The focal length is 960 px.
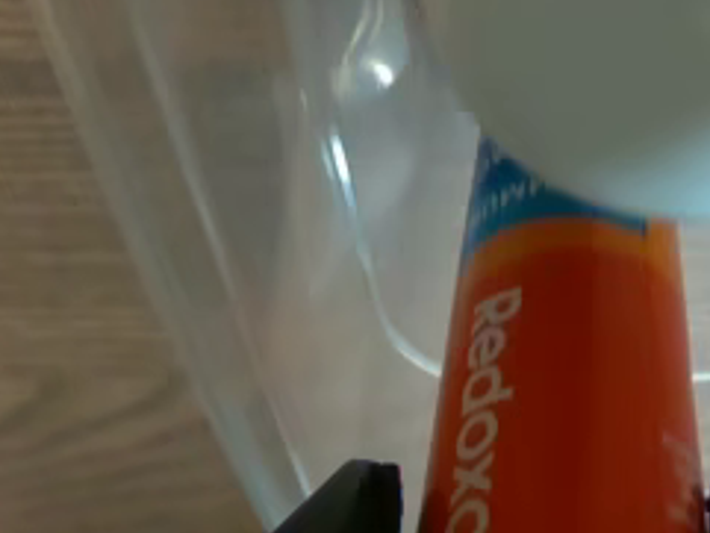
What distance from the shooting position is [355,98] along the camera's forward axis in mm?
184

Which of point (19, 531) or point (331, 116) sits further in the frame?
point (19, 531)

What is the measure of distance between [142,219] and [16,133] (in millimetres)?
29

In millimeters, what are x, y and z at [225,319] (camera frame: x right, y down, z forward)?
(-28, 12, 231)

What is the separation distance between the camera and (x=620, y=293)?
96mm

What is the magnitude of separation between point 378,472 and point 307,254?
0.404 ft

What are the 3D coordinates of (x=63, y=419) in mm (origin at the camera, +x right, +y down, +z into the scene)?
(-71, 38, 264)

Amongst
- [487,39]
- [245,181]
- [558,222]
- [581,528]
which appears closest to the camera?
[487,39]

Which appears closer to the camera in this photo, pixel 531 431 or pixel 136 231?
pixel 531 431

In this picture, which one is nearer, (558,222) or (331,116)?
(558,222)

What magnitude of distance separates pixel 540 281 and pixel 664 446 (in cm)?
2.1

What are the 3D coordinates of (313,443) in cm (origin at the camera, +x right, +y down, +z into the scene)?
(-0.9, 4.5, 26.0)

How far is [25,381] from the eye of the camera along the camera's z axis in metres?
0.26

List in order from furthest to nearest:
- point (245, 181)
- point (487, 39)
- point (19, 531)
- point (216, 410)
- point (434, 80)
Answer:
point (19, 531) > point (216, 410) > point (245, 181) > point (434, 80) > point (487, 39)

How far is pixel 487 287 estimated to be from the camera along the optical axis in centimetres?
10.3

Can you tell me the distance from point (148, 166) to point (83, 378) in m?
0.07

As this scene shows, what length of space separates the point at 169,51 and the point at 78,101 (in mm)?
23

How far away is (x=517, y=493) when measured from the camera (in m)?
0.08

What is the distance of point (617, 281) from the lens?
0.317 ft

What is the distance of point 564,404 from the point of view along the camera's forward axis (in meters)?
0.09

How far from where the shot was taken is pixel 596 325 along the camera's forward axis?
0.09 m

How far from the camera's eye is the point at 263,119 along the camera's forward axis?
0.625 ft
